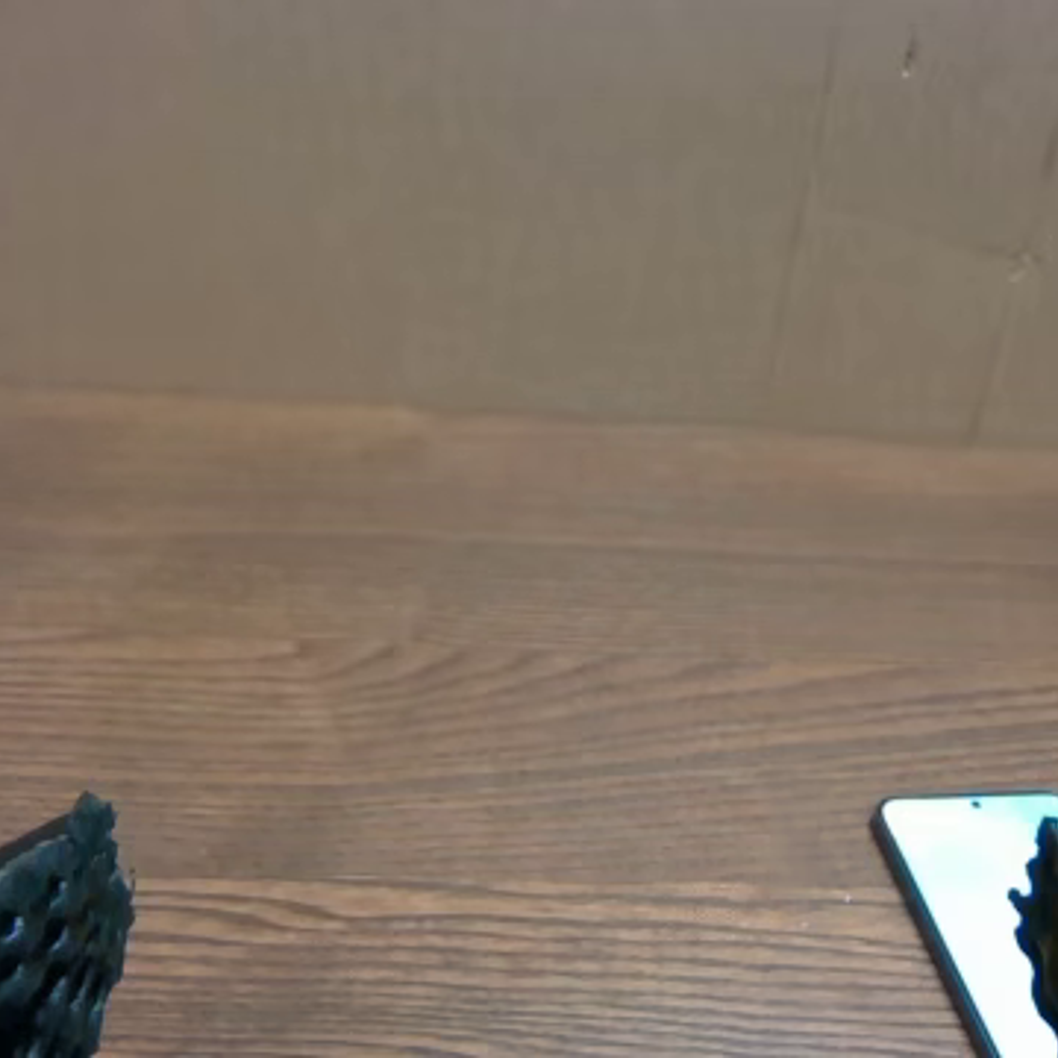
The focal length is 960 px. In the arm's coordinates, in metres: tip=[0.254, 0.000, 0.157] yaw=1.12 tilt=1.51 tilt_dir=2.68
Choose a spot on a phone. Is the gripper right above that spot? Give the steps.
Phone: pixel (956, 839)
Spot straight below the gripper: below the image
Gap right in the image ≈ 0.144 m
Gap up in the image ≈ 0.164 m
Image right, in the arm's axes = (cos(yaw), sin(yaw)) = (cos(1.12), sin(1.12)) = (0.436, 0.900)
Image up, in the arm's axes = (-sin(yaw), cos(yaw)) = (-0.900, 0.436)
Move = gap right × image right + gap up × image up = 0.144 × (0.436, 0.900) + 0.164 × (-0.900, 0.436) = (-0.085, 0.201) m
New position = tip + move = (0.254, 0.000) + (-0.085, 0.201) = (0.169, 0.201) m
Length of the move = √((-0.085)² + 0.201²) = 0.218 m
Lined up (within 0.02 m)? 0.218 ≥ 0.02, so no
